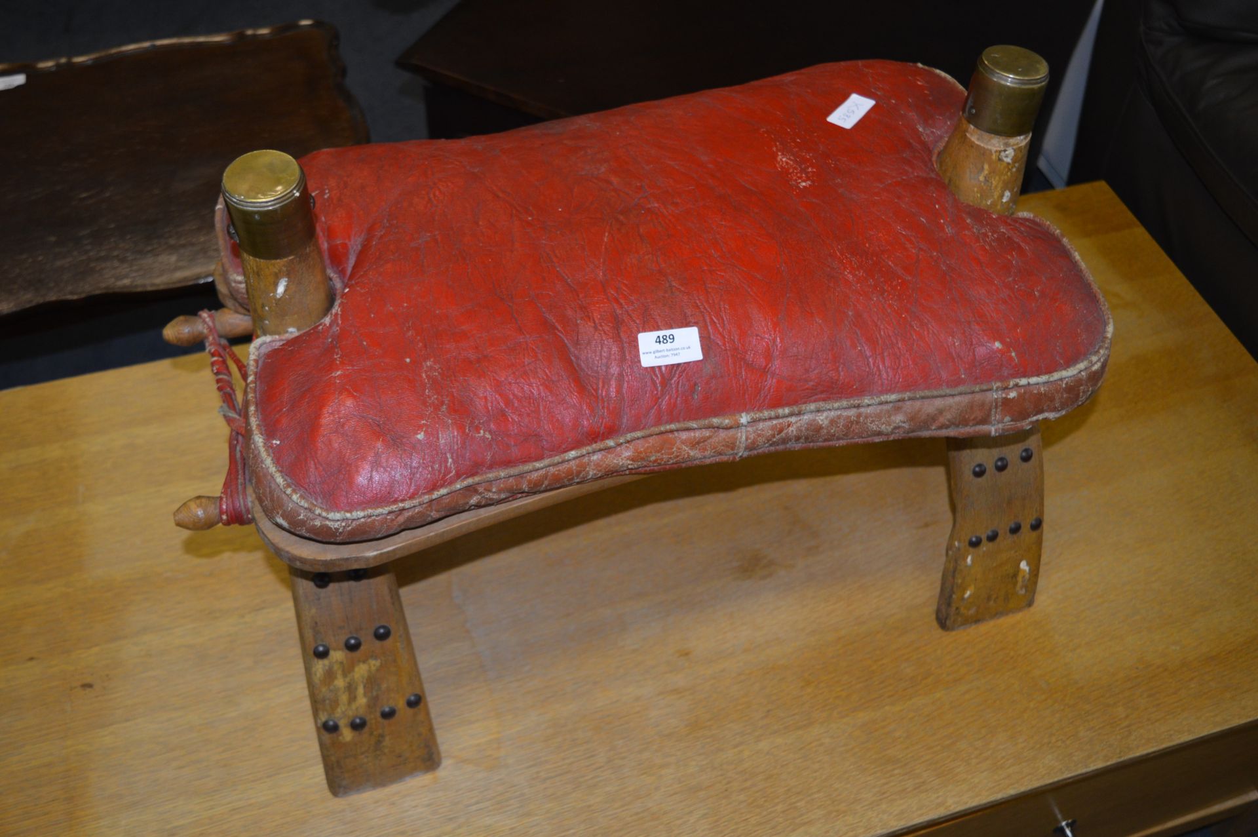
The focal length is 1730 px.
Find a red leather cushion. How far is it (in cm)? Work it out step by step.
Pixel: (658, 251)
Endpoints: (255, 364), (1061, 244)
Span in the image = sqrt((1061 - 255)^2 + (364 - 244)^2) = 815 px
Actual span ≈ 49.1 cm
Depth = focal length * actual span / span in the image = 1730 * 49.1 / 815 = 104.2 cm
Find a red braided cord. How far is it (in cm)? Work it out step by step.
Pixel: (236, 425)
Endpoints: (213, 314), (238, 525)
Span in the image = sqrt((238 - 213)^2 + (525 - 314)^2) = 212 px
Actual span ≈ 12.9 cm
Depth = focal length * actual span / span in the image = 1730 * 12.9 / 212 = 105.3 cm
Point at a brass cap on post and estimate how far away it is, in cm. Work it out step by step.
Pixel: (268, 204)
Endpoints: (251, 151), (284, 257)
Span in the image = sqrt((284 - 251)^2 + (257 - 151)^2) = 111 px
Actual span ≈ 6.3 cm
Depth = focal length * actual span / span in the image = 1730 * 6.3 / 111 = 98.2 cm
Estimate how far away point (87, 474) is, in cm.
133.0
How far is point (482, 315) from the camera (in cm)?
101.9
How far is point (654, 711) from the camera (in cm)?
119.6
